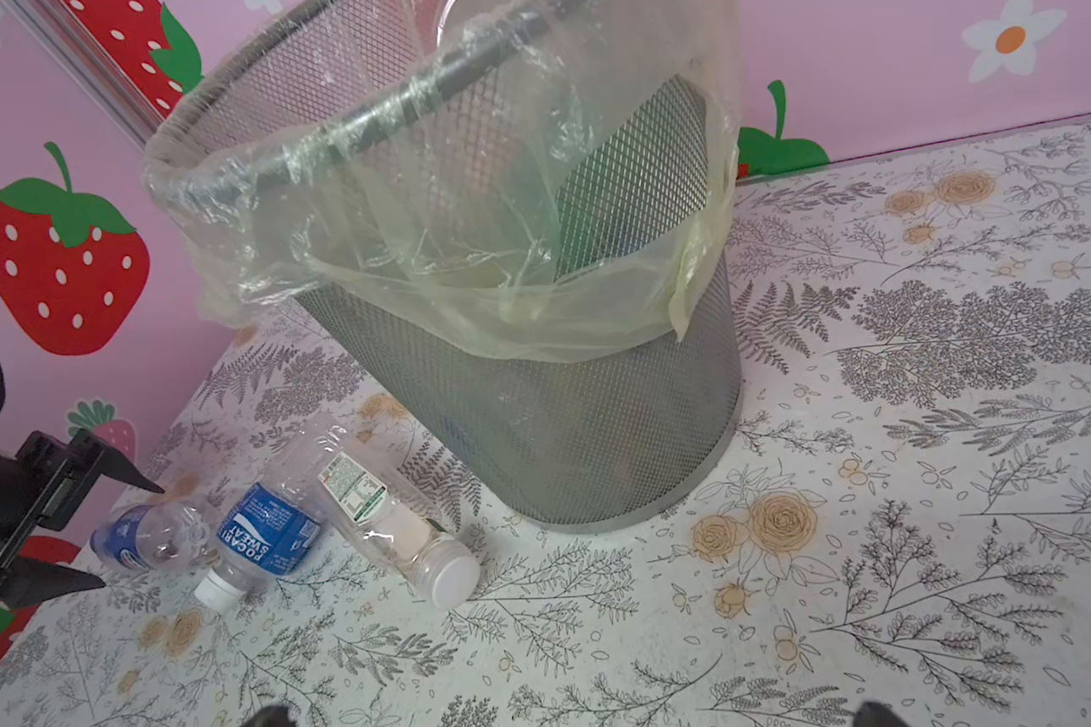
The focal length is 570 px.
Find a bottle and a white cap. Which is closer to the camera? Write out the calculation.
Bottle: pixel (151, 536), depth ≈ 50.1 cm
White cap: pixel (449, 567), depth ≈ 36.7 cm
Comparison: 36.7 < 50.1
Closer to the camera: white cap
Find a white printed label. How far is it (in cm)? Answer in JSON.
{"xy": [354, 486], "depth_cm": 42.0}
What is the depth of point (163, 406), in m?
0.758
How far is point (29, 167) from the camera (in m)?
0.641
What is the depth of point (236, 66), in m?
0.312
